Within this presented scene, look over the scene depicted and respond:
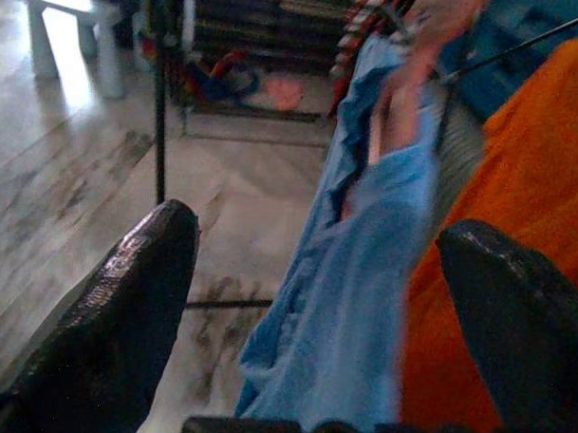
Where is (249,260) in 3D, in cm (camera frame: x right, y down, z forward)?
(-10.1, 11.1, 97.7)

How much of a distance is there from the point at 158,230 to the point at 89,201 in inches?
40.95

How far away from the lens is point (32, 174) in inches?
40.11

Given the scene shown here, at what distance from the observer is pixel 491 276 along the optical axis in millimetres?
82

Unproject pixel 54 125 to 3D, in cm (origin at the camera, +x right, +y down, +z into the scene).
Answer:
(-71.3, -27.6, 116.2)

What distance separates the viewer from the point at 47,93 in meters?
1.261

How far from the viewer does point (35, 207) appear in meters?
0.951

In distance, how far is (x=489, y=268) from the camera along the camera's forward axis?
3.25 inches

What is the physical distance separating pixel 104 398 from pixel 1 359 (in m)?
0.859

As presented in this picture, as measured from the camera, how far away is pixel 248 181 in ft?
3.841

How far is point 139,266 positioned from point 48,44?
1.511 metres

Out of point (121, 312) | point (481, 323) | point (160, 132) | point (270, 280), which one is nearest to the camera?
point (121, 312)

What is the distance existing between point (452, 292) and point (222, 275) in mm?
865

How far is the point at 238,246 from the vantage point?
3.281 feet

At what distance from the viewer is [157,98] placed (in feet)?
2.048

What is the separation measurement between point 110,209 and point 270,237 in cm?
42.0

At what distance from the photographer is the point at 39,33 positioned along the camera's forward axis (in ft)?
3.990

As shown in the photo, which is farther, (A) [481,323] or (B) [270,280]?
(B) [270,280]

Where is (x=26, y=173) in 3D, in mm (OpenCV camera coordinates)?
(-699, -115, 1017)

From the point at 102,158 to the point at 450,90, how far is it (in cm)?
93.0

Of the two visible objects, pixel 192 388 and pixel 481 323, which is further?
pixel 192 388

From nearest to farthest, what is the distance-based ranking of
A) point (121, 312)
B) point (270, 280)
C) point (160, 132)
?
1. point (121, 312)
2. point (160, 132)
3. point (270, 280)

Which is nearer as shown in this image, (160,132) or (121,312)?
(121,312)
